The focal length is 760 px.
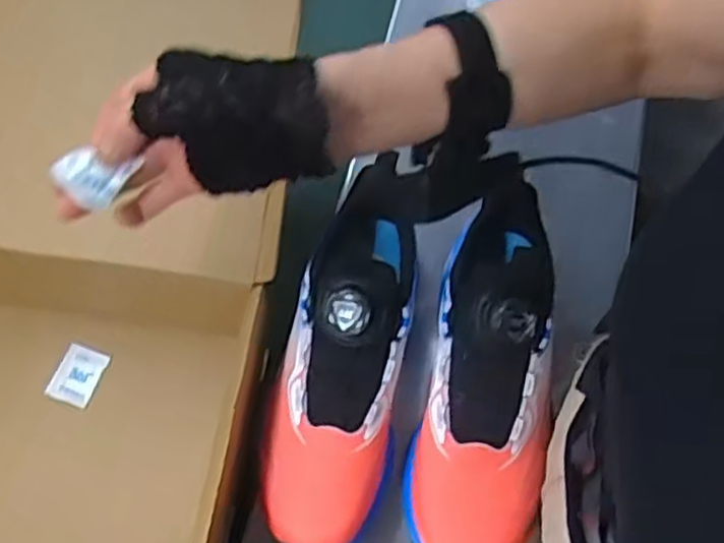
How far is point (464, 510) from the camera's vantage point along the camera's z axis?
485 mm

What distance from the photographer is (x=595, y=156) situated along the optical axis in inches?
19.53

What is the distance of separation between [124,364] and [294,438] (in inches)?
7.17

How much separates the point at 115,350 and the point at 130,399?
4.1 centimetres

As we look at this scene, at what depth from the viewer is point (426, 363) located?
23.47 inches

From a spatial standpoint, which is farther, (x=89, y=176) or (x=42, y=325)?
(x=42, y=325)

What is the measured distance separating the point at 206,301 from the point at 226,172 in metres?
0.234

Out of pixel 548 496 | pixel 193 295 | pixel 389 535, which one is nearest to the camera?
pixel 548 496

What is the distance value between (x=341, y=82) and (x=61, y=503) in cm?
40.2

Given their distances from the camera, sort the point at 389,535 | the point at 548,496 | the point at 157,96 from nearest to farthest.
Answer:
the point at 157,96 < the point at 548,496 < the point at 389,535

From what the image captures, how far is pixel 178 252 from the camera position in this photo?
506 mm

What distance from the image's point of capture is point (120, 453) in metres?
0.595

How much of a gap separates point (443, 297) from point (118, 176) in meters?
0.221

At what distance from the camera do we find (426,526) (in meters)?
0.486

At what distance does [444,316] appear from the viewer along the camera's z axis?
1.603 feet

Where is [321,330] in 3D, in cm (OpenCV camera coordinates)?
(-2.6, 3.8, 49.0)

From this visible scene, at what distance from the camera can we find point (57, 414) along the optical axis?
1.933 ft

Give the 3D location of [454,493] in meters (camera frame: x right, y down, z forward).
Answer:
(0.058, 0.141, 0.486)

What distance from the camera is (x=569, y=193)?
0.523 m

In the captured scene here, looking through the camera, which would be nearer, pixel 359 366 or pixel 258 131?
pixel 258 131

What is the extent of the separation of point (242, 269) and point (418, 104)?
18.7 centimetres

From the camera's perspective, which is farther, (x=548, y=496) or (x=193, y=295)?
(x=193, y=295)

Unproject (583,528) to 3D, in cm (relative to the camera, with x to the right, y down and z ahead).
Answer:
(11.6, 13.5, 40.5)
